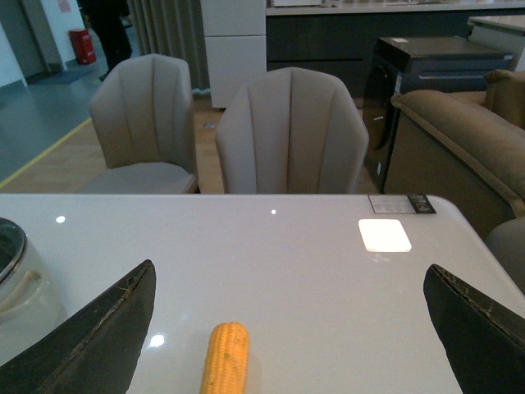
Distance between end-effector fingertips and the corn at (225, 358)? A rough figure will do.

around 318 mm

